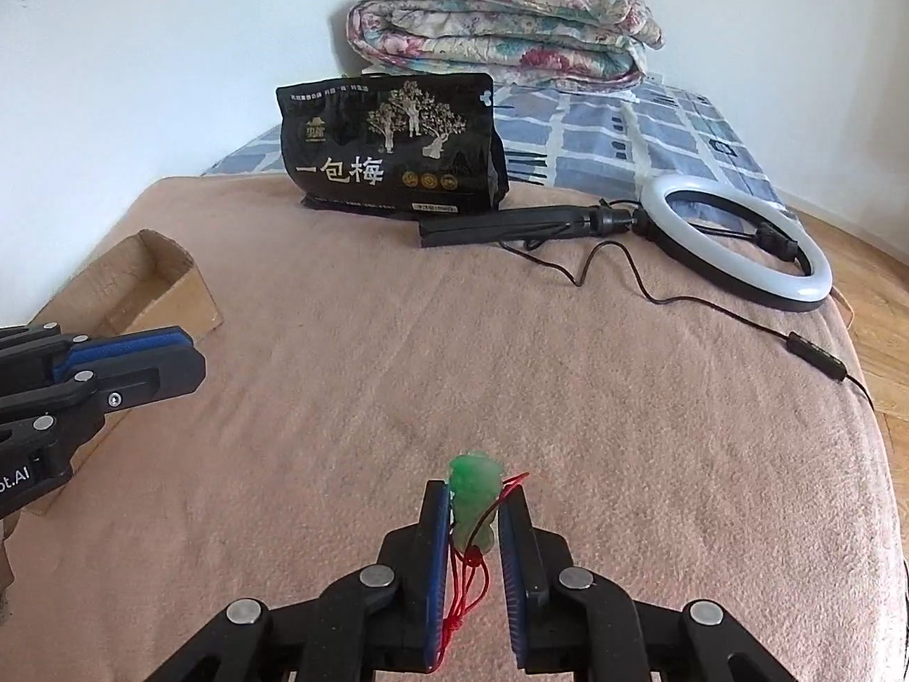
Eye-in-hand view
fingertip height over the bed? 10.2 centimetres.
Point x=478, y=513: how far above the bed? 10.8 centimetres.
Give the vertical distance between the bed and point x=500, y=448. 0.0 centimetres.
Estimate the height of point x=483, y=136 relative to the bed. 10.1 centimetres.
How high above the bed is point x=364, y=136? 9.3 centimetres.
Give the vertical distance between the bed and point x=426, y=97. 13.5 centimetres.
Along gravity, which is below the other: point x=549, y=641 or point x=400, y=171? Point x=400, y=171.
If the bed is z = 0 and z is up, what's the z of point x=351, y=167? 6.3 centimetres.
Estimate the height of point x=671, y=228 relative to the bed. 2.8 centimetres.
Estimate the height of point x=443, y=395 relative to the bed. 0.0 centimetres.
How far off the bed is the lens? 22.6 centimetres.
